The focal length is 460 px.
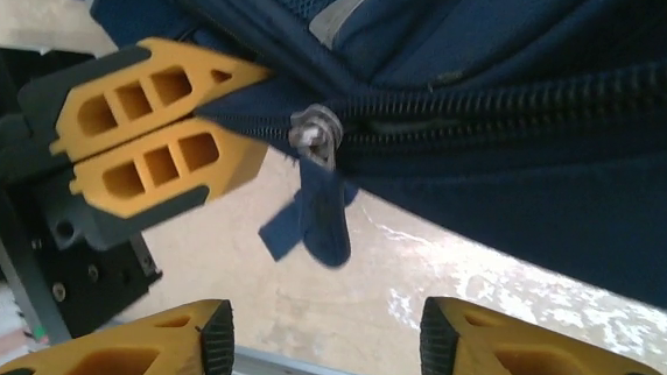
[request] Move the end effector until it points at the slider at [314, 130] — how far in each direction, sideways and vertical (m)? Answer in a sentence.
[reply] The move is 0.003 m left and 0.034 m up.
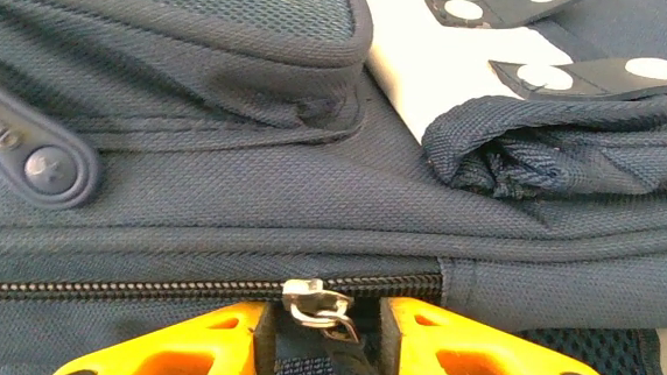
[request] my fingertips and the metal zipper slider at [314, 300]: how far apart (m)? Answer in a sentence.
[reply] I estimate 0.009 m.
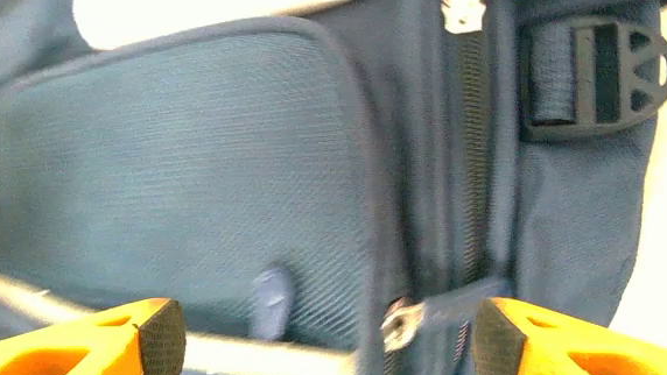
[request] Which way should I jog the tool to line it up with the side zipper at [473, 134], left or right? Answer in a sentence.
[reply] That's right.
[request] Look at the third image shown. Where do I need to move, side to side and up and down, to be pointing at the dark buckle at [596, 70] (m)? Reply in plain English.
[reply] 0.067 m right and 0.040 m up to line up with the dark buckle at [596, 70].
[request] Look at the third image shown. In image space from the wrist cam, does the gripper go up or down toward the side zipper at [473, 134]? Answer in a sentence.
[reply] Head up to aim at the side zipper at [473, 134].
